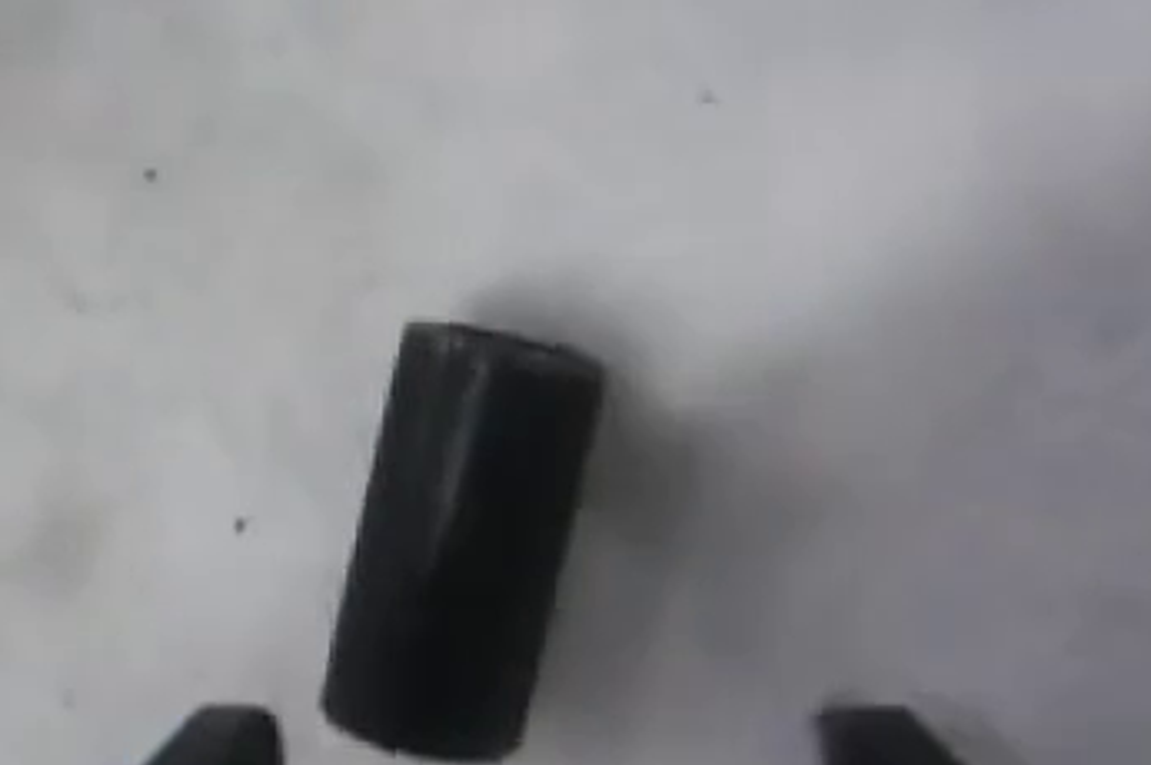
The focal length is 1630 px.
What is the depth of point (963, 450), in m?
0.13
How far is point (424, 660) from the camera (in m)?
0.13
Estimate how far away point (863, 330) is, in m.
0.14
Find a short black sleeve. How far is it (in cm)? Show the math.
Location: (460, 540)
Edge pixels: (415, 753), (509, 335)
Size in pixels = sqrt((509 - 415)^2 + (753 - 335)^2) = 428 px
Actual size: about 3.4 cm
Depth = focal length * actual size / size in pixels = 1630 * 3.4 / 428 = 12.9 cm
